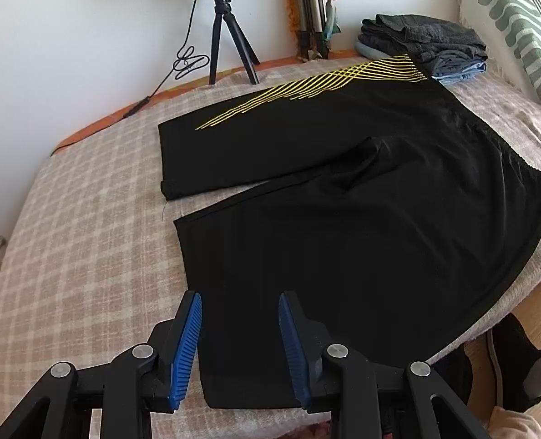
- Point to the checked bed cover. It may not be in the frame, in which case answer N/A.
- <77, 219>
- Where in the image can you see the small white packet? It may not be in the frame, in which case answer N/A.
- N/A
